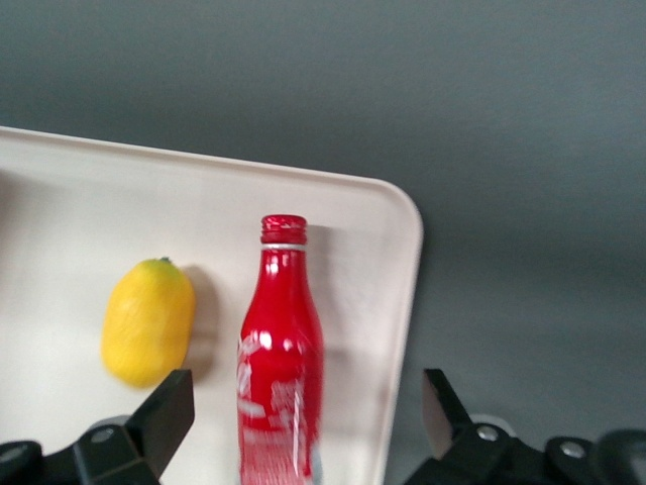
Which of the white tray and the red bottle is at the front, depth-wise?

red bottle

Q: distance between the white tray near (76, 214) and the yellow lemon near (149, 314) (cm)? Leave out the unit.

13.0

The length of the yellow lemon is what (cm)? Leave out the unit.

7.7

